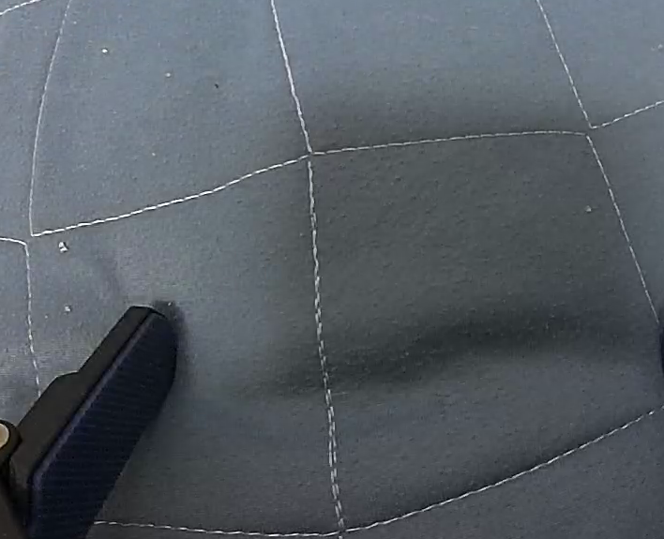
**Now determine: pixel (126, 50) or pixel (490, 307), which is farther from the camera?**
Between pixel (126, 50) and pixel (490, 307), the more distant from the lens is pixel (126, 50).

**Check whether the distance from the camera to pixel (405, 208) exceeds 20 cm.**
no

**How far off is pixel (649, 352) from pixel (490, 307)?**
The estimated distance from pixel (649, 352) to pixel (490, 307) is 3.3 cm.

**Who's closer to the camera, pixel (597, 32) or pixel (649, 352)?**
Checking pixel (597, 32) against pixel (649, 352), the one with less depth is pixel (649, 352).

